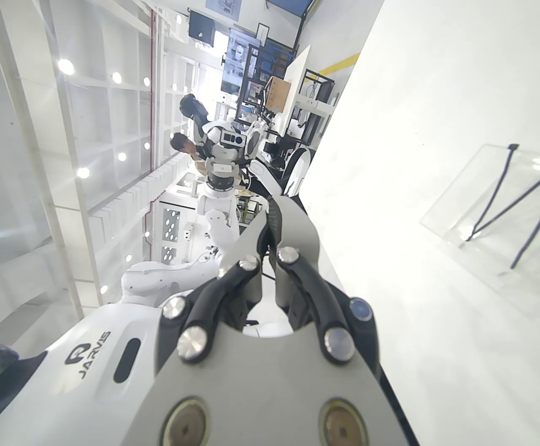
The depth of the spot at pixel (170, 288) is 0.6 m.
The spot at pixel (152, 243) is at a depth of 5.6 m.
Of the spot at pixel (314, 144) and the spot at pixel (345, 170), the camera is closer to the spot at pixel (345, 170).
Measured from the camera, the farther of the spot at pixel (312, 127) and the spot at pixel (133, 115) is the spot at pixel (133, 115).
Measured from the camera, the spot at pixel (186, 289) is 0.6 m away.
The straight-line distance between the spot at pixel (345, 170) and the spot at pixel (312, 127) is 2.2 m.
